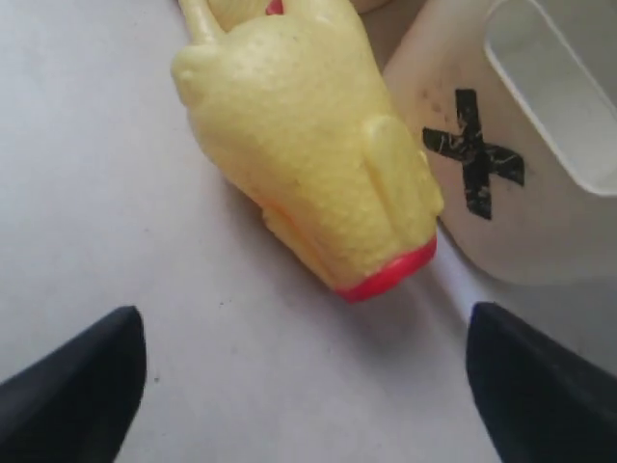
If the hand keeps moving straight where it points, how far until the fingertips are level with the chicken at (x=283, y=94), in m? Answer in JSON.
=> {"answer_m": 0.072}
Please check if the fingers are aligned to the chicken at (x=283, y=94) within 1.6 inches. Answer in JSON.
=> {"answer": false}
